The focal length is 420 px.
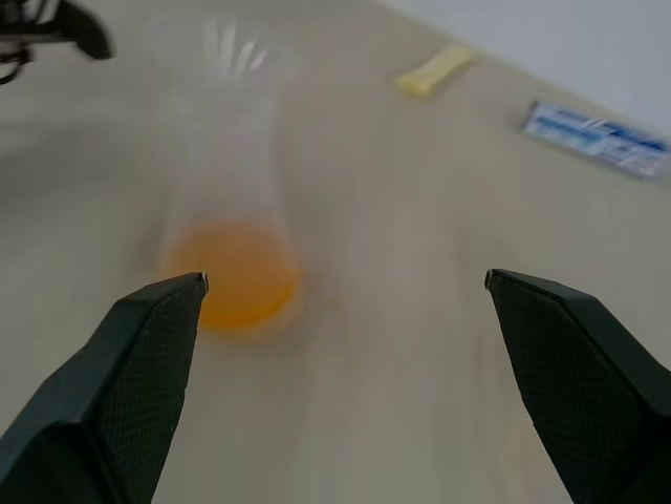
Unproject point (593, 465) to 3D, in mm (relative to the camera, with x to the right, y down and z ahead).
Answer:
(42, 34, 64)

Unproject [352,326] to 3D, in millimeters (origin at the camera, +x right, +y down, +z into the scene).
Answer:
(15, 47, 263)

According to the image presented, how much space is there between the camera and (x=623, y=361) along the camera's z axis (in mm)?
61

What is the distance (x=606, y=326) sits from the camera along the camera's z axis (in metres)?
0.068

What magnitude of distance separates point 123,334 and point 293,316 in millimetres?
198

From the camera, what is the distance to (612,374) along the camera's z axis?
6.1 centimetres

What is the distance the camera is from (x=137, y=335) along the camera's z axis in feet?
0.216

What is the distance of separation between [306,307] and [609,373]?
0.705 feet

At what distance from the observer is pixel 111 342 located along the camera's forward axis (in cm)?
6.4

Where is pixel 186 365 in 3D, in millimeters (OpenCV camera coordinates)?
(-31, 24, 88)

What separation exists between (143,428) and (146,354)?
0.039ft

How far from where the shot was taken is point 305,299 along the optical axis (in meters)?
0.272

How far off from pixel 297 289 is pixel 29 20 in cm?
24.3

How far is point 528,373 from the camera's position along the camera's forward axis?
8.3 cm

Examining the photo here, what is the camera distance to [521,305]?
86 mm

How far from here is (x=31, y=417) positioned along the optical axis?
2.15 inches

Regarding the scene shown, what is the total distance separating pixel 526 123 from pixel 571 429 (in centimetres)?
51.3

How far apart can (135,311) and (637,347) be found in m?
0.082
